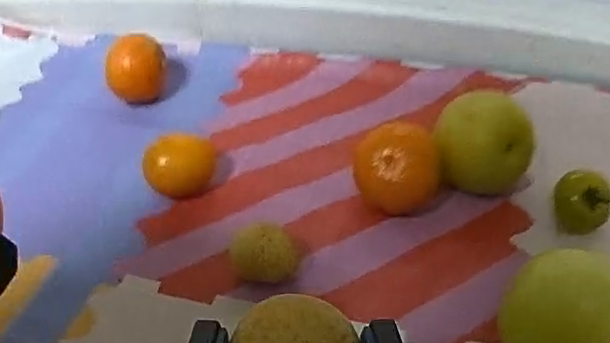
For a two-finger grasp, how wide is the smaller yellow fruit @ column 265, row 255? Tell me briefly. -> I'd put it at 28 millimeters.
